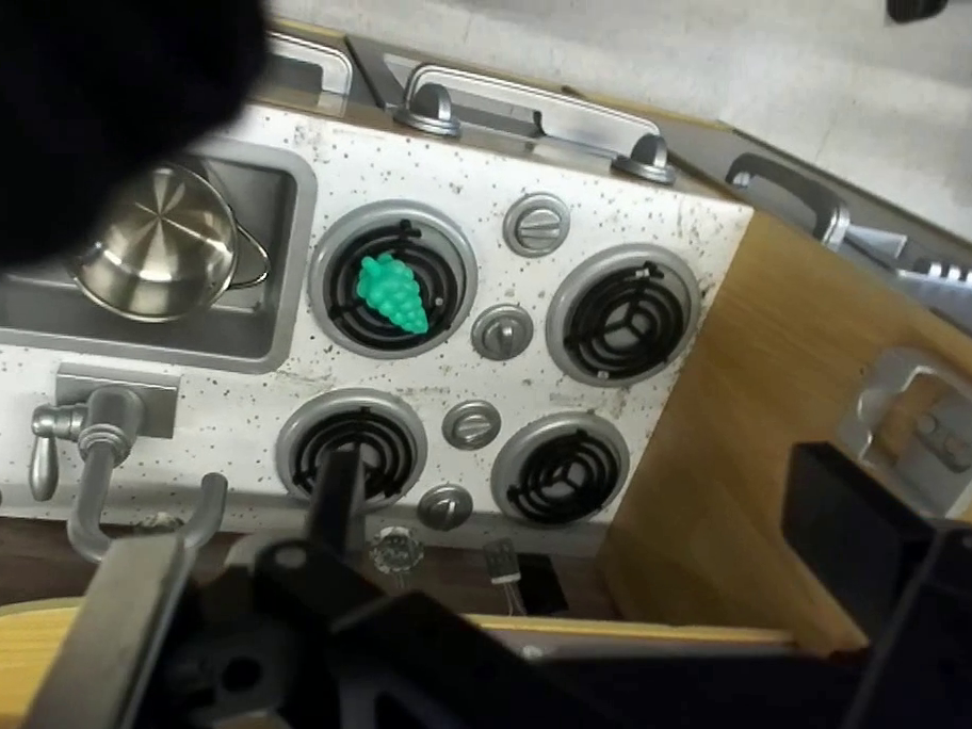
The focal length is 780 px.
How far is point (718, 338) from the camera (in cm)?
65.8
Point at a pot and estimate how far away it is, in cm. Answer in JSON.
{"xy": [158, 249], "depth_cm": 61.4}
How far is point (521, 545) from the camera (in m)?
0.77
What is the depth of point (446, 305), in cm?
60.9
